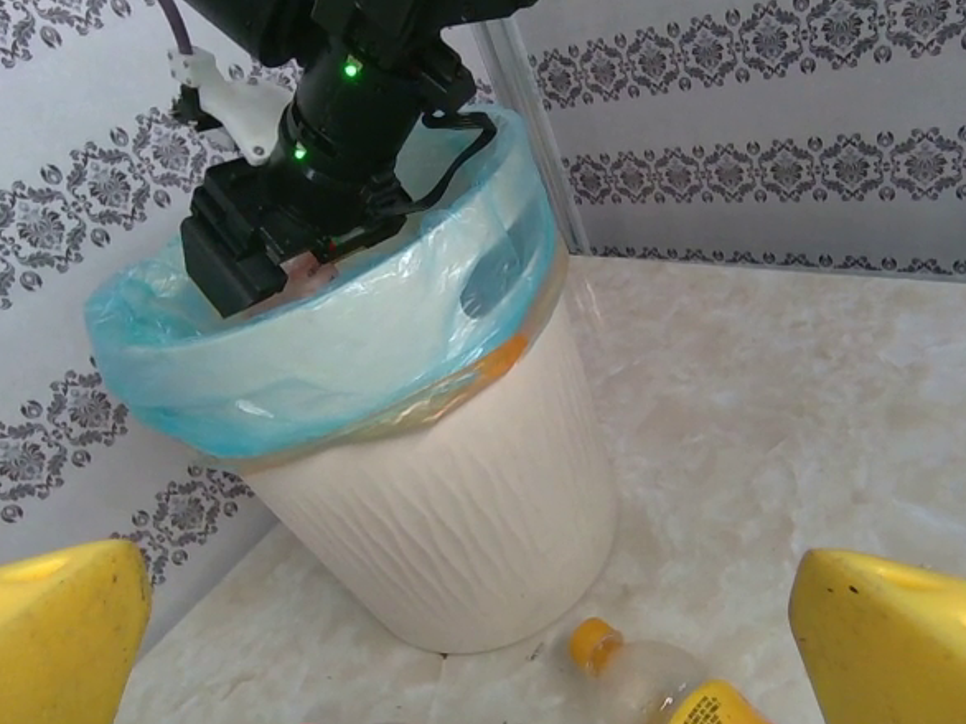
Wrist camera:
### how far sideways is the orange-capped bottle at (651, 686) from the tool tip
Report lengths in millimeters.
Just about 96 millimeters right.

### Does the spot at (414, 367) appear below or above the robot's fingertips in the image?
In the image, the spot at (414, 367) is above the robot's fingertips.

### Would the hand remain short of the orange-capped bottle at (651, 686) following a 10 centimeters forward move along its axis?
yes

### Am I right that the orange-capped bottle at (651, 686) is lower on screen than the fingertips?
Yes.

